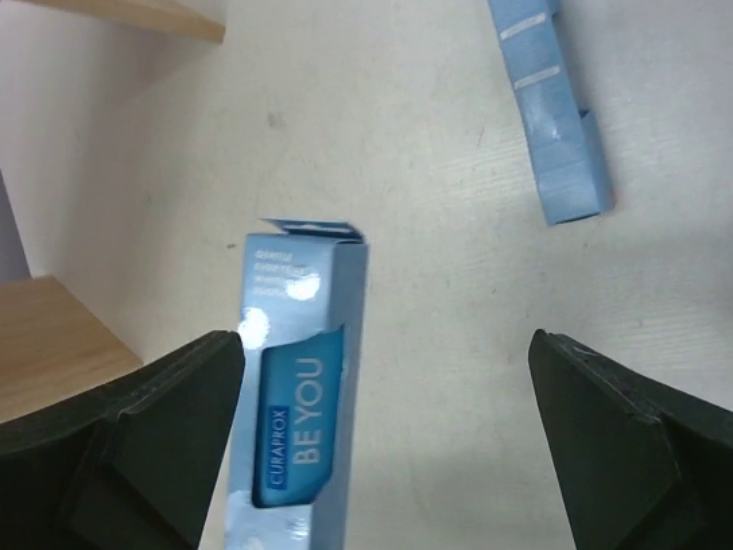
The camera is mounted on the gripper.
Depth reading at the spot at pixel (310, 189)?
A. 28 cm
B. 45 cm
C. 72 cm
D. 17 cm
B. 45 cm
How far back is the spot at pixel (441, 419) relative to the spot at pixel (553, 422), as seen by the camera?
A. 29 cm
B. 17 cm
A. 29 cm
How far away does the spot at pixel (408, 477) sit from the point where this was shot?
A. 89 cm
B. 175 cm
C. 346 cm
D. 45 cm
D. 45 cm
